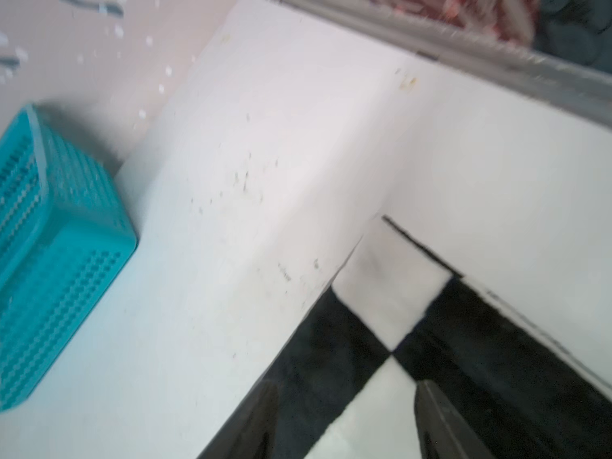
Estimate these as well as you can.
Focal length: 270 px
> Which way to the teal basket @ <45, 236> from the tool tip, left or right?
Left
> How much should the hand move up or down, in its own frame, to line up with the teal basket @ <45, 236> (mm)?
Down 28 mm
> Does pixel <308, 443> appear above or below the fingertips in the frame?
Below
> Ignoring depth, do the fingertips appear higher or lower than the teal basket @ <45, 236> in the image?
Lower
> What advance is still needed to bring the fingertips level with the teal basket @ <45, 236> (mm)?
About 174 mm
